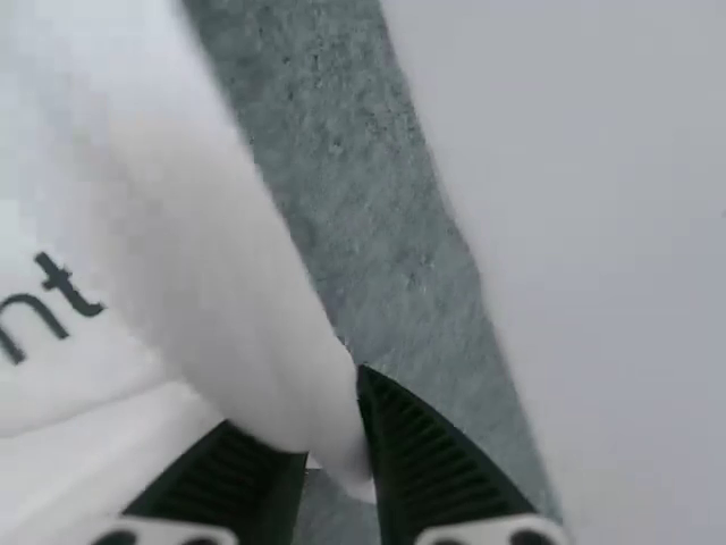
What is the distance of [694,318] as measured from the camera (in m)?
0.25

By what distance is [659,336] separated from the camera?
0.867 ft

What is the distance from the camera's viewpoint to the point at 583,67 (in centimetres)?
22.4

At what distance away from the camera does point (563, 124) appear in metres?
0.24

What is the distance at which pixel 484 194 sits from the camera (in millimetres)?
271

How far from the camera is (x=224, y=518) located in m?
0.08

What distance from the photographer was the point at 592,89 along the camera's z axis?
226mm

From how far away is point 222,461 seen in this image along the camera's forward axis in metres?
0.10
